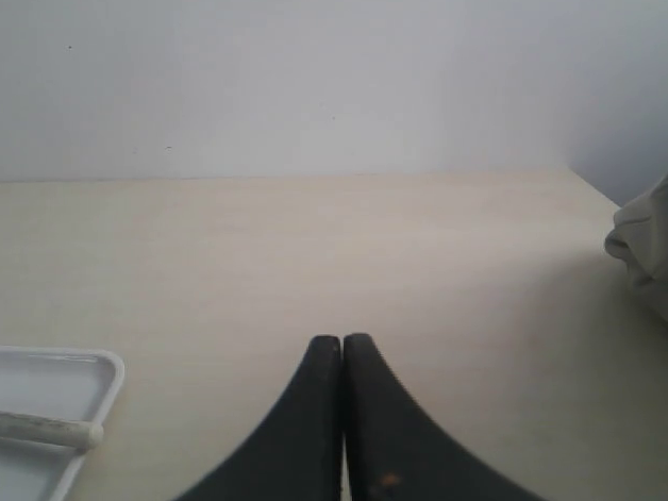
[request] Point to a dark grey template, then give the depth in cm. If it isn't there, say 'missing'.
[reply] missing
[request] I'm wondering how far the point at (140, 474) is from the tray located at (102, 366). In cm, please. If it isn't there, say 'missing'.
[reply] 10.1
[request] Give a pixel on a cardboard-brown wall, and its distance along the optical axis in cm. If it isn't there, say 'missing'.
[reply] missing
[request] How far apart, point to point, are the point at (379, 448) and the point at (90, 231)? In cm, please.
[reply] 55.9
